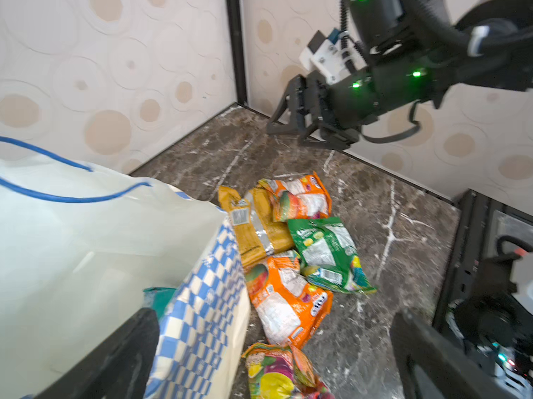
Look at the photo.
What's the along-axis gap between the gripper tips and the blue handle @ (8, 185) (centimetres)?
17.1 cm
Would the green snack packet @ (331, 263) remain out ahead of the end effector after it moves 40 cm forward? Answer yes or no.
no
